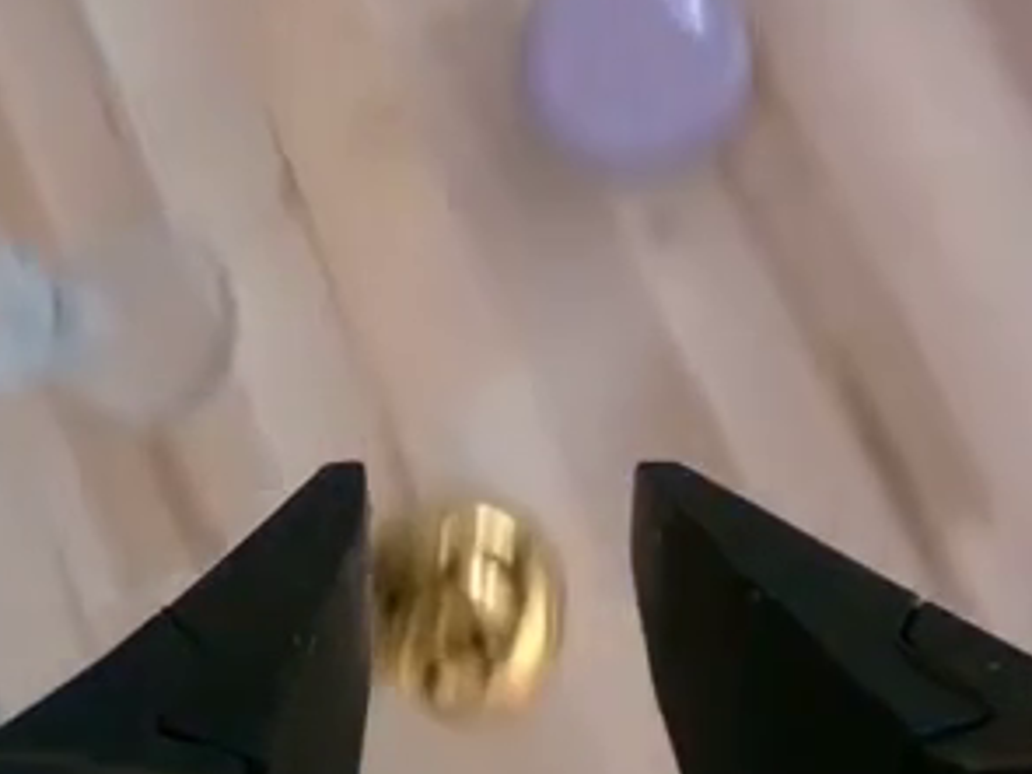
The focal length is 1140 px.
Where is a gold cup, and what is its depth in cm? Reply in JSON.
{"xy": [467, 579], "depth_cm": 35.5}
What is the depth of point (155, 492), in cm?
39.5
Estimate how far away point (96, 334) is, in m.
0.40
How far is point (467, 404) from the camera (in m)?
0.36
